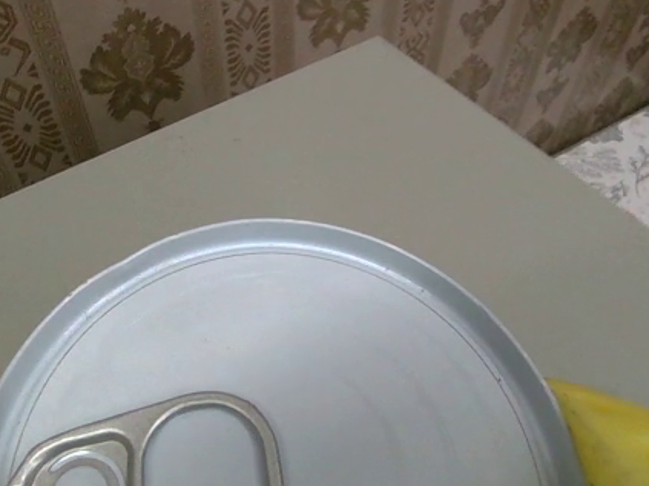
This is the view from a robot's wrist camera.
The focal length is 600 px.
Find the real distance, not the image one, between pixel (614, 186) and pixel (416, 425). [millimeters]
692 mm

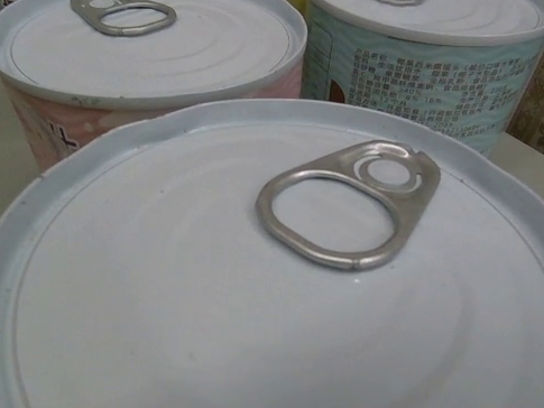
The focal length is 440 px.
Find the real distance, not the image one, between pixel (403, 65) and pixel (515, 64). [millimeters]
31 mm

